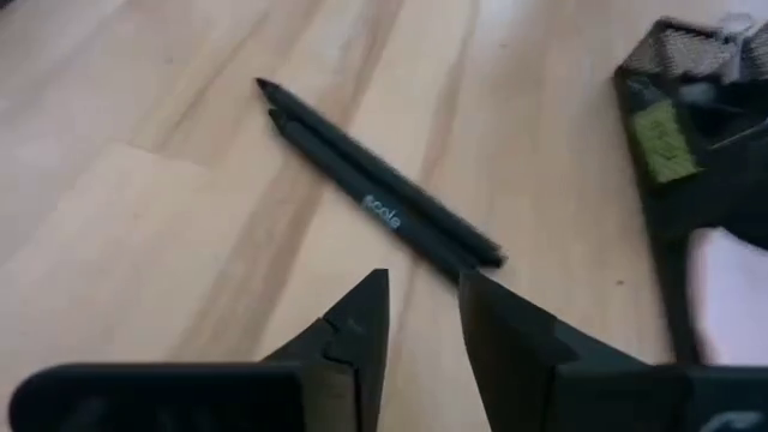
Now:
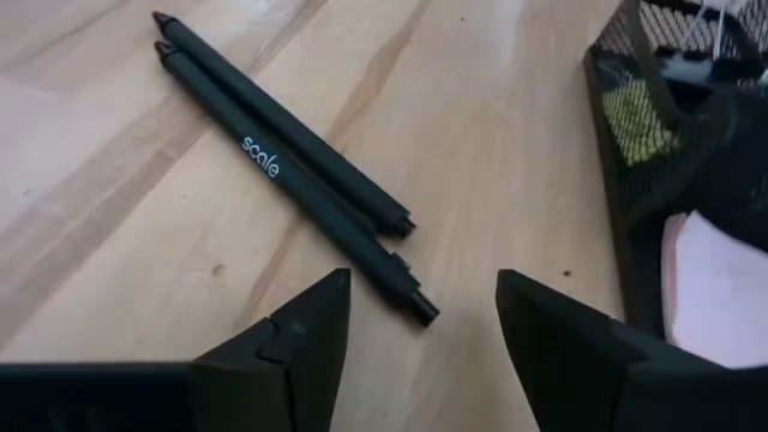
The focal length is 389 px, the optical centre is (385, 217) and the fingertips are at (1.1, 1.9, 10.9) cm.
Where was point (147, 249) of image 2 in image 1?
[314, 297]
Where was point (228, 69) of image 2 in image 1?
[334, 129]
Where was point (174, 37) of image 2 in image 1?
[284, 106]
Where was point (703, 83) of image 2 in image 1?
[721, 104]
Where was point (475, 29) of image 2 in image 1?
[516, 53]
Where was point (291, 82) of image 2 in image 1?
[380, 132]
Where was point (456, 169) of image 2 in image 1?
[525, 199]
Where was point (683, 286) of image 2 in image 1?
[709, 290]
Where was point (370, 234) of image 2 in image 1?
[473, 267]
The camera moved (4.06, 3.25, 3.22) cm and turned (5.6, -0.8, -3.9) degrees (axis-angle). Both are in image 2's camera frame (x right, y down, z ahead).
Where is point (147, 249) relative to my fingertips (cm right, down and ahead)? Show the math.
Match in image 1: (314, 297)
Lens distortion: small
Without the rotation = (314, 297) rotated by (-5.6, 0.8, 3.9) degrees = (311, 332)
Shift in x = 311 - 147 = 164 px
Pixels from centre = 311 - 385 = -74 px
Depth = (focal length · move right - pixels from centre · move ahead) / shift = (389 · 4.06 - (-74) · 3.22) / 164 = (1579.34 - (-238.28)) / 164 = 1817.62 / 164 = 11.1 cm
Right of the camera = (x - centre x) · depth / focal length = (147 - 385) · 11.1 / 389 = -6.8 cm
Down from the camera = (y - centre y) · depth / focal length = (249 - 217) · 11.1 / 389 = 0.9 cm
Offset = (right, down, depth) - fingertips = (-6.8, 0.9, 11.1) - (1.1, 1.9, 10.9) = (-7.9, -1.0, 0.2) cm
Is that point where the fingertips would close? no
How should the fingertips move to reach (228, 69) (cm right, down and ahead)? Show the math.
Match in image 1: (334, 129)
Lens distortion: small
Without the rotation = (334, 129) rotated by (-5.6, 0.8, 3.9) degrees = (345, 165)
Shift in x = 345 - 228 = 117 px
Pixels from centre = 345 - 385 = -40 px
Depth = (focal length · move right - pixels from centre · move ahead) / shift = (389 · 4.06 - (-40) · 3.22) / 117 = (1579.34 - (-128.8)) / 117 = 1708.14 / 117 = 14.6 cm
Right of the camera = (x - centre x) · depth / focal length = (228 - 385) · 14.6 / 389 = -5.9 cm
Down from the camera = (y - centre y) · depth / focal length = (69 - 217) · 14.6 / 389 = -5.6 cm
Offset = (right, down, depth) - fingertips = (-5.9, -5.6, 14.6) - (1.1, 1.9, 10.9) = (-7.0, -7.5, 3.7) cm
Is that point where the fingertips would close? no
